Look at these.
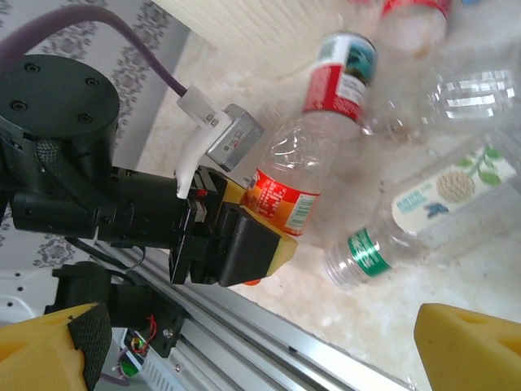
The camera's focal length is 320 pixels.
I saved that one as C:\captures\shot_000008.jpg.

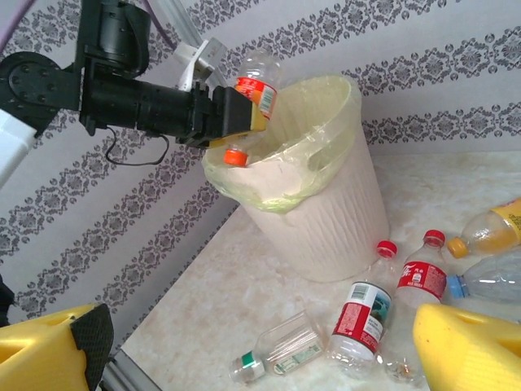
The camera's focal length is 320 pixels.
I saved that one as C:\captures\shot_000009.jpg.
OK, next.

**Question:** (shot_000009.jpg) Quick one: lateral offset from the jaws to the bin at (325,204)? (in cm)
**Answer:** Right: 9.8 centimeters

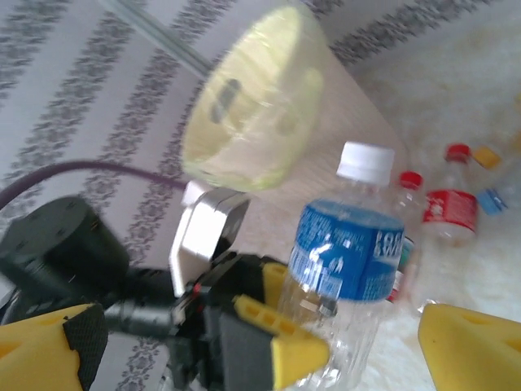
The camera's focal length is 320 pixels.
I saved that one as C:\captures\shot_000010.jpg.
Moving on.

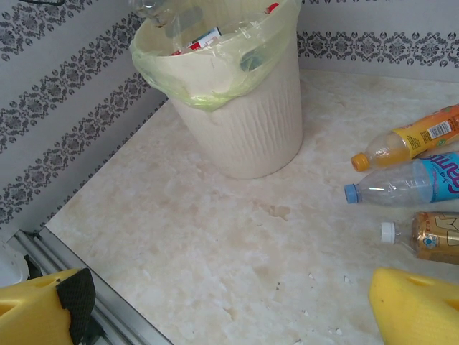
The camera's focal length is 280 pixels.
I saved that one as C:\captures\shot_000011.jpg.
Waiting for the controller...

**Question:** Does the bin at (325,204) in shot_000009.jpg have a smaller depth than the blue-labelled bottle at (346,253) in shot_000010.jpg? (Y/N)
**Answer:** N

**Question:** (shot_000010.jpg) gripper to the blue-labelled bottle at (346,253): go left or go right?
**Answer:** Right

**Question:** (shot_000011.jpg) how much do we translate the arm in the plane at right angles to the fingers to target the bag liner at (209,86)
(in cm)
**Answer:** Left: 2.8 centimeters; up: 1.3 centimeters

